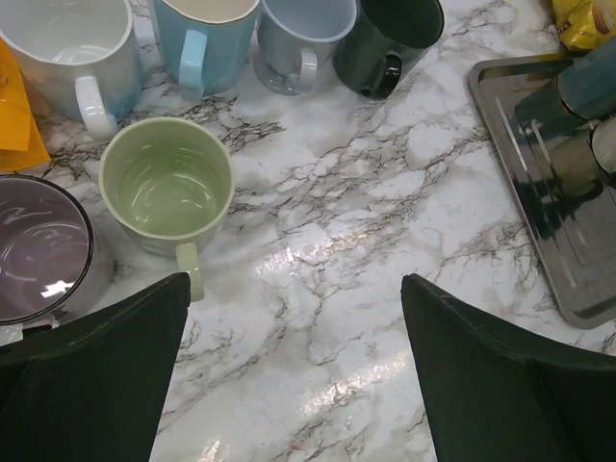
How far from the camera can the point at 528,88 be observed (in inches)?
19.81

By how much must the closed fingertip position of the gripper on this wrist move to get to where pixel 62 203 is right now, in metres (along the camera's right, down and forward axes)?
(-0.160, -0.040, 0.101)

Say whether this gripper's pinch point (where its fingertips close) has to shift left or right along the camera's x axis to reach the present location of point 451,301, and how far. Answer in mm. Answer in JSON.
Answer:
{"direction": "right", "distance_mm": 48}

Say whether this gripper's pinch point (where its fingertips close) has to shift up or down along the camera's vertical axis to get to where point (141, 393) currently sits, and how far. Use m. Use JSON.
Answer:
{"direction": "down", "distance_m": 0.027}

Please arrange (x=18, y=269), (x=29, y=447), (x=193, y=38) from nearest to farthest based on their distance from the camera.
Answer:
(x=29, y=447) → (x=193, y=38) → (x=18, y=269)

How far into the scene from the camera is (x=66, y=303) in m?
0.226

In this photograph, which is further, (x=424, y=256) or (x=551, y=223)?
(x=551, y=223)

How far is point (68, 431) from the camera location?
0.076 m

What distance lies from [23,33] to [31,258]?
0.168 meters

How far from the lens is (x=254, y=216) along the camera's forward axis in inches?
13.93

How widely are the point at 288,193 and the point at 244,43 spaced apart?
5.35 inches

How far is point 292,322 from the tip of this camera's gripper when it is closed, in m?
0.201

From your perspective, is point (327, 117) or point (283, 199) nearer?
point (283, 199)

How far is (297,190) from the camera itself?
0.372 metres

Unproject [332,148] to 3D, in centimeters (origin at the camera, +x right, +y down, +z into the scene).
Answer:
(2.3, -9.1, 39.5)

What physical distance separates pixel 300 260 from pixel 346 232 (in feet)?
0.182

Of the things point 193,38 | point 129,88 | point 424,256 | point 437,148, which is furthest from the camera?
point 437,148

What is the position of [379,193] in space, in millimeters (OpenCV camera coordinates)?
(73, -44, 399)

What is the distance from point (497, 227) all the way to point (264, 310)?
286 millimetres

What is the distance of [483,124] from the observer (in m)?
0.465

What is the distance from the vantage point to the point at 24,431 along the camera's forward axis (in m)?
0.066

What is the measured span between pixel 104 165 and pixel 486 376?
9.81 inches

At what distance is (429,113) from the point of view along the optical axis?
444 mm

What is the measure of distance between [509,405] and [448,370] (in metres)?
0.031

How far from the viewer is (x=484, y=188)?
0.442 meters

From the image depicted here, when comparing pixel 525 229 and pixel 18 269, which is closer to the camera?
pixel 18 269

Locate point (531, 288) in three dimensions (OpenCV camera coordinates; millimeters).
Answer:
(254, 60, 429)
